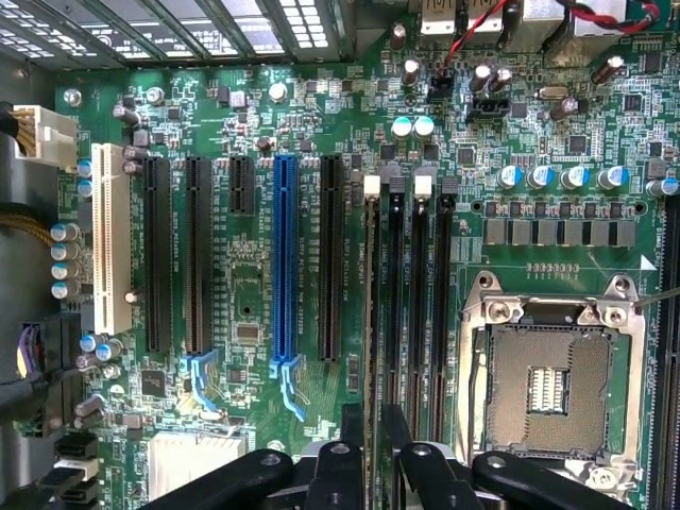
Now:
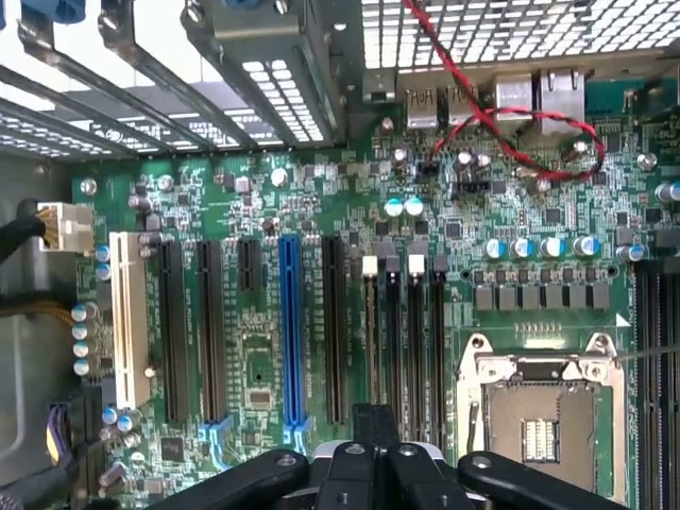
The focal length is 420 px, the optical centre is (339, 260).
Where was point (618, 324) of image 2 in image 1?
[643, 267]
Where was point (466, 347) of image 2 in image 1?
[473, 286]
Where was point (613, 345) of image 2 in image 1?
[635, 290]
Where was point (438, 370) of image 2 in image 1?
[441, 309]
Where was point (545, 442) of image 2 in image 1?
[553, 392]
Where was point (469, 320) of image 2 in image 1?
[477, 256]
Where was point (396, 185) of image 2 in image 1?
[406, 105]
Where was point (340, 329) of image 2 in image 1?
[336, 261]
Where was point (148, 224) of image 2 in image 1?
[135, 140]
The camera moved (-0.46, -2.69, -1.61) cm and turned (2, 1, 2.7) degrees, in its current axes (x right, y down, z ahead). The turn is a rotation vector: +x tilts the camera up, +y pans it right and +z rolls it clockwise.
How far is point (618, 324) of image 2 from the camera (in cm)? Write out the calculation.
In image 1: (643, 267)
Lens distortion: small
Without the rotation = (643, 267) rotated by (-2, -1, -2.7) degrees = (632, 267)
Parallax in y = 267 - 324 = -57 px
Pixels from centre = 267 - 260 = 7 px
Depth = (focal length * move down - pixels from centre * move ahead) / parallax = (420 * (-2.69) - 7 * (-1.61)) / (-57) = (-1129.8 - (-11.27)) / (-57) = -1118.53 / (-57) = 19.6 cm
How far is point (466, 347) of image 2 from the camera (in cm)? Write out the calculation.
In image 1: (473, 286)
Lens distortion: small
Without the rotation = (473, 286) rotated by (-2, -1, -2.7) degrees = (467, 294)
Parallax in y = 294 - 347 = -53 px
Pixels from centre = 294 - 260 = 34 px
Depth = (focal length * move down - pixels from centre * move ahead) / parallax = (420 * (-2.69) - 34 * (-1.61)) / (-53) = (-1129.8 - (-54.74)) / (-53) = -1075.06 / (-53) = 20.3 cm
